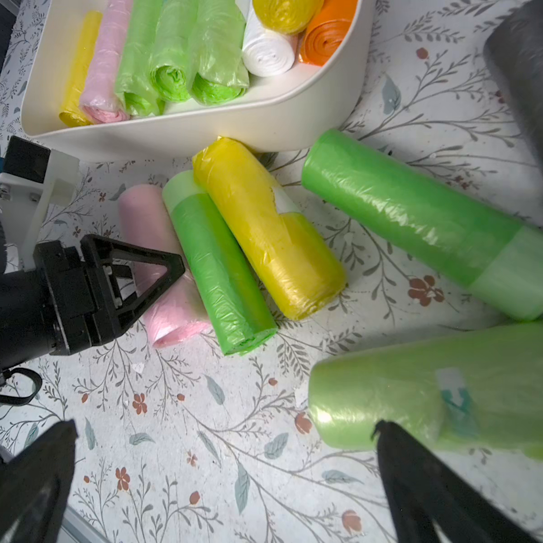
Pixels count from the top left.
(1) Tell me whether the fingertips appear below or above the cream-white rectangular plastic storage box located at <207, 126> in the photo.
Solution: The fingertips appear below the cream-white rectangular plastic storage box located at <207, 126> in the photo.
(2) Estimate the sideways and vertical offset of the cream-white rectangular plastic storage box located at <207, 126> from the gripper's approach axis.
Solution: The gripper should go 1.8 centimetres left and 7.3 centimetres up.
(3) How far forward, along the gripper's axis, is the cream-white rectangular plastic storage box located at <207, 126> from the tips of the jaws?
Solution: About 18.5 centimetres.
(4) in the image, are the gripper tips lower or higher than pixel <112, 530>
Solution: The gripper tips are higher in the image.
